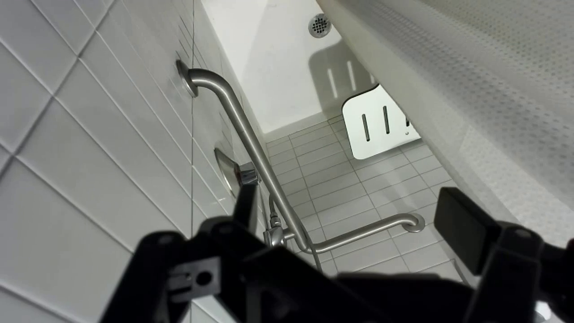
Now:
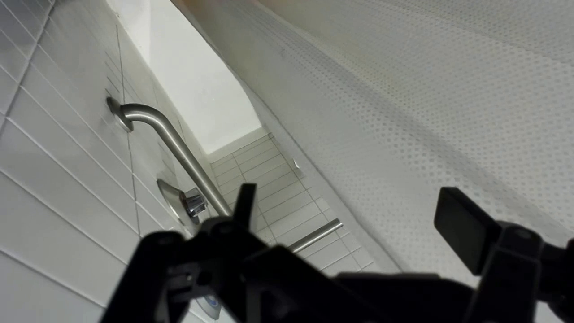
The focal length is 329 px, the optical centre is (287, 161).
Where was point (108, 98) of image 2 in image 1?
[178, 61]
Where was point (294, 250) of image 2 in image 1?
[336, 244]
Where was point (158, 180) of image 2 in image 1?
[216, 149]
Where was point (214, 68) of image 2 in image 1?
[281, 46]
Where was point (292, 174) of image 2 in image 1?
[347, 164]
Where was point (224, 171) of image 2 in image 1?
[279, 152]
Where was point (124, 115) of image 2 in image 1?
[191, 80]
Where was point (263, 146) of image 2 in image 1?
[321, 132]
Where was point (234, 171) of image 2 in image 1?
[288, 153]
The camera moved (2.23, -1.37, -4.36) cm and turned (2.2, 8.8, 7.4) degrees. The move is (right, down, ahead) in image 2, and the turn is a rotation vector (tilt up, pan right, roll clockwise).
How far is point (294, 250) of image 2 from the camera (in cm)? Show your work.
Same point in image 1: (336, 244)
Lens distortion: small
Without the rotation = (336, 244) rotated by (-2.2, -8.8, -7.4) degrees = (297, 253)
Shift in x = 297 − 294 = 3 px, too small to triangulate
Depth by eye ≈ 129.5 cm
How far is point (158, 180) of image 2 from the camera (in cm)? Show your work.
Same point in image 1: (216, 149)
Lens distortion: small
Without the rotation = (216, 149) rotated by (-2.2, -8.8, -7.4) degrees = (161, 174)
Shift in y = 174 − 180 = -6 px, too small to triangulate
Depth by eye ≈ 72.6 cm
